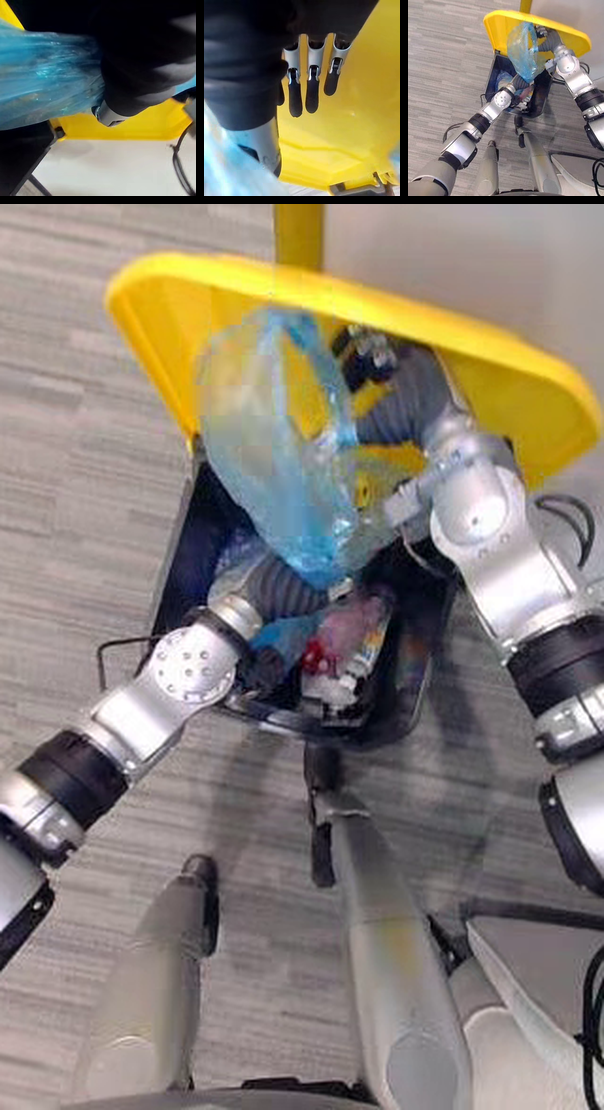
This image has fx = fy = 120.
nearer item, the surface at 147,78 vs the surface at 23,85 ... The surface at 147,78.
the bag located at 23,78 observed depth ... 4 inches.
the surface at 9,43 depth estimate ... 3 inches.
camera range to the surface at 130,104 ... 3 inches.
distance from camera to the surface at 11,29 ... 3 inches.
